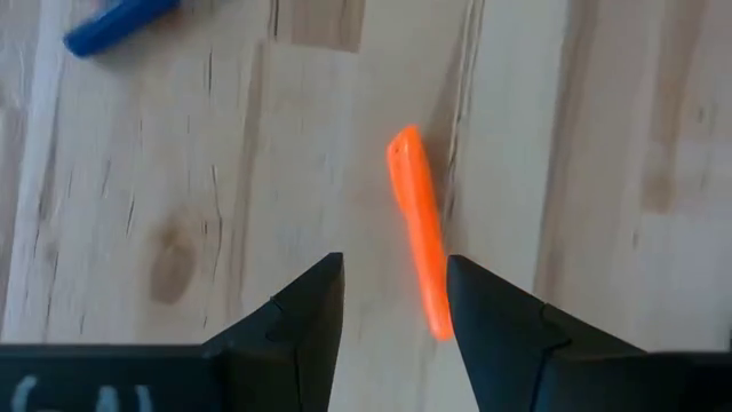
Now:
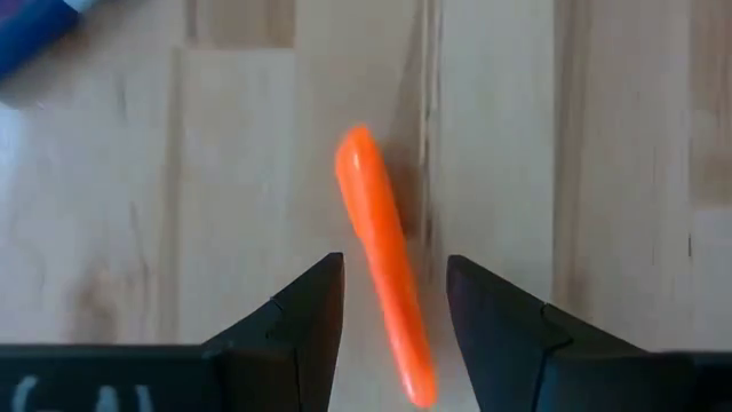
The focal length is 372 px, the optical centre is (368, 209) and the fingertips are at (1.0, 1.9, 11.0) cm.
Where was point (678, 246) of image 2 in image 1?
[627, 240]
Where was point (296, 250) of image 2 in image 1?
[349, 222]
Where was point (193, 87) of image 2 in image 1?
[273, 75]
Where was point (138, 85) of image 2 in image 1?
[225, 67]
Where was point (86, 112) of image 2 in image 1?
[177, 86]
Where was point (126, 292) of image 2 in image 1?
[203, 238]
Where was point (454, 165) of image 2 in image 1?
[475, 161]
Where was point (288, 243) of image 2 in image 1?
[343, 214]
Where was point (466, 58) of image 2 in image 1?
[492, 77]
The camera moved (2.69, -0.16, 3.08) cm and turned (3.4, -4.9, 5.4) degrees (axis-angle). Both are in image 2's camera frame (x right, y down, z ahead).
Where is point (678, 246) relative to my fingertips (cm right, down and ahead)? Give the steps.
Same point in image 1: (627, 240)
Lens distortion: small
Corrected for the turn = (627, 240) rotated by (-3.4, 4.9, -5.4) degrees = (682, 237)
Parallax in y = 237 − 246 = -9 px, too small to triangulate
Depth ≈ 10.8 cm
Right of the camera = (x − centre x) × depth ÷ focal length = (678 − 368) × 10.8 ÷ 372 = 9.0 cm
Down from the camera = (y − centre y) × depth ÷ focal length = (246 − 209) × 10.8 ÷ 372 = 1.1 cm
From the fingertips = (right, down, depth) − fingertips = (9.0, 1.1, 10.8) − (1.0, 1.9, 11.0) = (8.0, -0.8, -0.2) cm
Is that point where the fingertips would close? no
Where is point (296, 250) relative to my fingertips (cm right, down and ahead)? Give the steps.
Same point in image 1: (349, 222)
Lens distortion: small
Corrected for the turn = (349, 222) rotated by (-3.4, 4.9, -5.4) degrees = (383, 244)
Parallax in x = 383 − 296 = 87 px
Pixels from centre = 383 − 368 = 15 px
Depth = (focal length × move right − pixels from centre × move ahead) ÷ parallax = (372 × 2.69 − 15 × 3.08) ÷ 87 = (1000.68 − 46.2) ÷ 87 = 954.48 ÷ 87 = 11.0 cm
Right of the camera = (x − centre x) × depth ÷ focal length = (296 − 368) × 11.0 ÷ 372 = -2.1 cm
Down from the camera = (y − centre y) × depth ÷ focal length = (250 − 209) × 11.0 ÷ 372 = 1.2 cm
From the fingertips = (right, down, depth) − fingertips = (-2.1, 1.2, 11.0) − (1.0, 1.9, 11.0) = (-3.1, -0.7, 0.0) cm
Is that point where the fingertips would close? maybe
